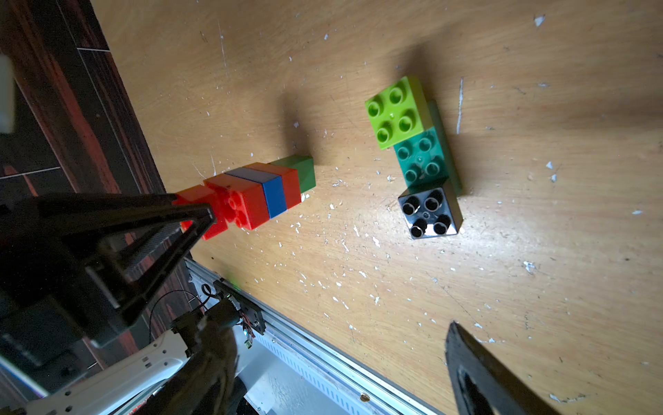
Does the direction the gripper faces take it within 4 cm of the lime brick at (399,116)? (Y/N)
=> N
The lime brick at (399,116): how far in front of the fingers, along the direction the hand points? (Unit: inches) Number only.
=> 3.4
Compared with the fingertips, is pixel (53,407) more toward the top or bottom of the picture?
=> bottom
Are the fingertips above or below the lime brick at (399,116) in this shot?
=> below
